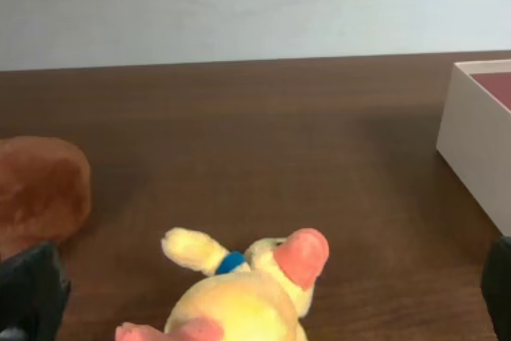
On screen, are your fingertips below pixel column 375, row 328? No.
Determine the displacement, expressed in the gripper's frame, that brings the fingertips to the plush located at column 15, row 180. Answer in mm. Left 173 mm, then down 98 mm, then forward 166 mm.
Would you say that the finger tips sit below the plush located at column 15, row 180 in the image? Yes.
